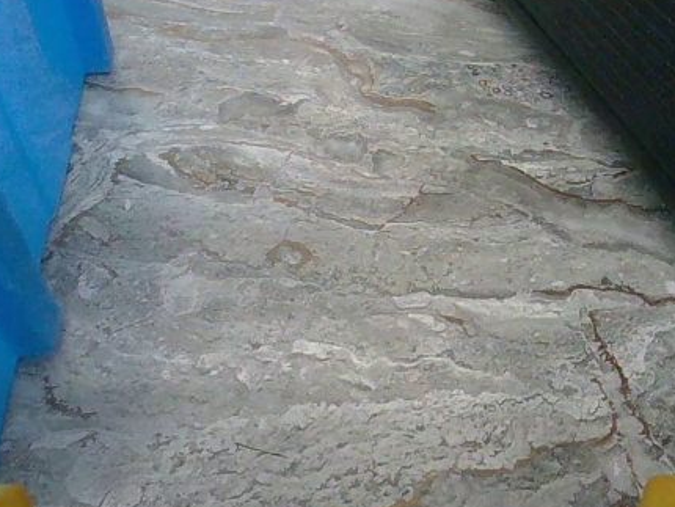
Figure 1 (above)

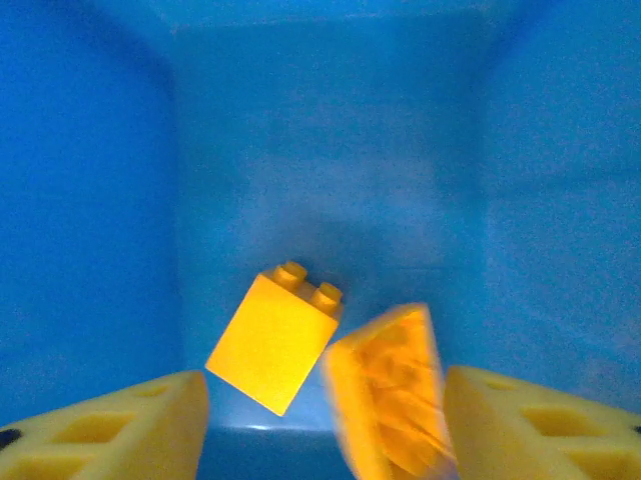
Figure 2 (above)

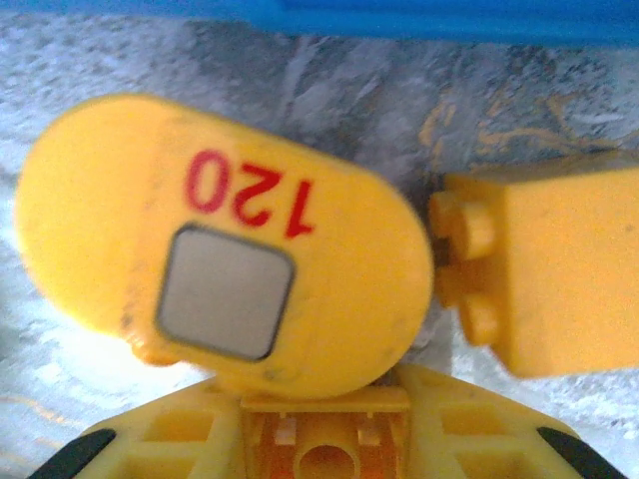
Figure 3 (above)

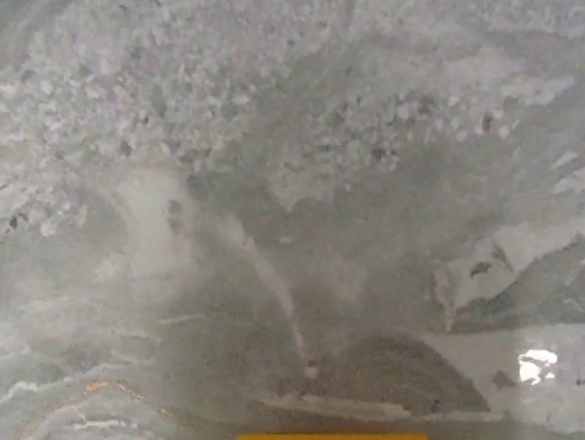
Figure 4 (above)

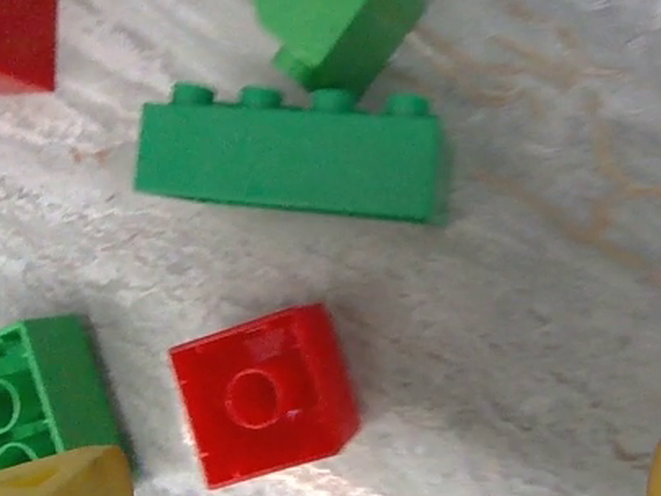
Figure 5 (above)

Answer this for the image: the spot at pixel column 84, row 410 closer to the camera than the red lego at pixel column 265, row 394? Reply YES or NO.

NO

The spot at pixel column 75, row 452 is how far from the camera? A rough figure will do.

Approx. 0.09 m

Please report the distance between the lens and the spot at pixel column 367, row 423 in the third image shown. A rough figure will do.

Approx. 0.07 m

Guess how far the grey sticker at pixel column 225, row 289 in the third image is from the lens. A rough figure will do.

Approx. 0.06 m

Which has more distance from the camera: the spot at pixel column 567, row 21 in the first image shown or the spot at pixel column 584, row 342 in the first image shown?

The spot at pixel column 567, row 21 in the first image shown

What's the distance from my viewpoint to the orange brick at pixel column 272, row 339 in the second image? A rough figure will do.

Approx. 0.13 m

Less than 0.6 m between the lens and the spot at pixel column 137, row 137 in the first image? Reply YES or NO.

YES

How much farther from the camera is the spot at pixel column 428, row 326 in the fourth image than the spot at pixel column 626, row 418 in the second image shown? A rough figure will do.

0.03 m

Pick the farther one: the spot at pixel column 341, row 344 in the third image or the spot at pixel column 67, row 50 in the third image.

The spot at pixel column 67, row 50 in the third image

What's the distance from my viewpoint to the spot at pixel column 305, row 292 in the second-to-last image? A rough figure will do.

Approx. 0.09 m

